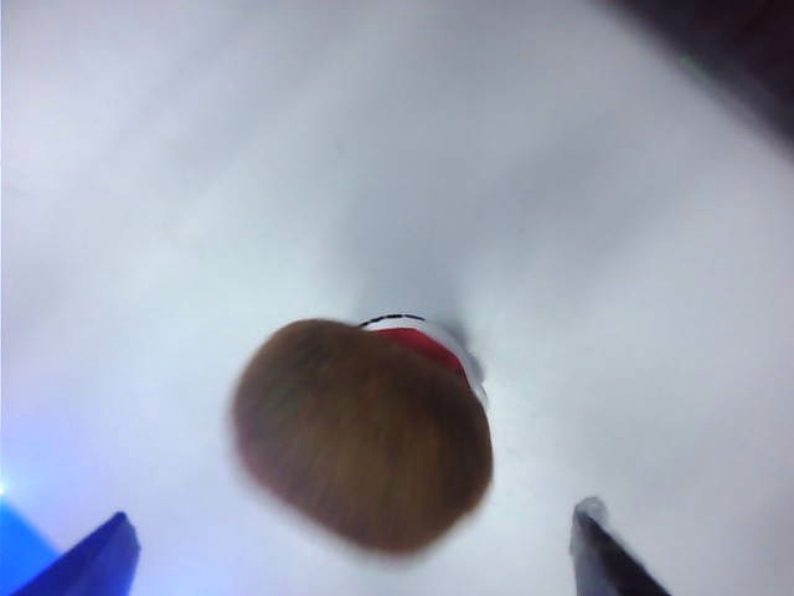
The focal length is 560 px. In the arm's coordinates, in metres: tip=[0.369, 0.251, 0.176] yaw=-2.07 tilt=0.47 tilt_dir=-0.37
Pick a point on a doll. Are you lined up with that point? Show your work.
Doll: pixel (428, 342)
Where the gripper would land: (378, 445)
Offset right in the image ~ 0.008 m
Offset up in the image ~ 0.014 m
Image right, in the arm's axes = (cos(yaw), sin(yaw)) = (cos(-2.07), sin(-2.07)) = (-0.479, -0.878)
Image up, in the arm's axes = (-sin(yaw), cos(yaw)) = (0.878, -0.479)
Move = offset right * image right + offset up * image up = 0.008 * (-0.479, -0.878) + 0.014 * (0.878, -0.479) = (0.008, -0.014) m
Goal = tip + move = (0.369, 0.251) + (0.008, -0.014) = (0.377, 0.237) m
Distance to move = sqrt(0.008**2 + (-0.014)**2) = 0.016 m
Lined up (within 0.02 m)? 0.016 < 0.02, so yes
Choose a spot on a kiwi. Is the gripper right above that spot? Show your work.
Kiwi: pixel (361, 435)
Where the gripper would land: (378, 445)
Offset right in the image ~ -0.004 m
Offset up in the image ~ 0.003 m
Image right, in the arm's axes = (cos(yaw), sin(yaw)) = (cos(-2.07), sin(-2.07)) = (-0.479, -0.878)
Image up, in the arm's axes = (-sin(yaw), cos(yaw)) = (0.878, -0.479)
Move = offset right * image right + offset up * image up = -0.004 * (-0.479, -0.878) + 0.003 * (0.878, -0.479) = (0.005, 0.002) m
Goal = tip + move = (0.369, 0.251) + (0.005, 0.002) = (0.374, 0.253) m
Distance to move = sqrt(0.005**2 + 0.002**2) = 0.005 m
Lined up (within 0.02 m)? 0.005 < 0.02, so yes
